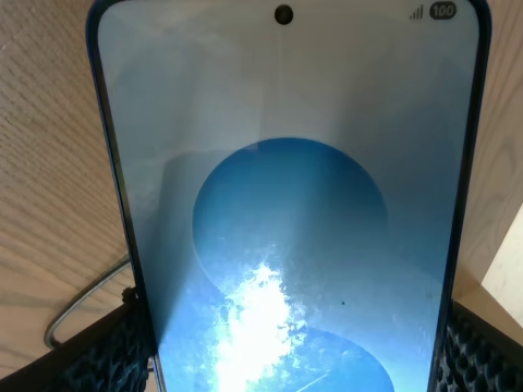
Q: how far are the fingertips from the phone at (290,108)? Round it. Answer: It measures 0.06 m.
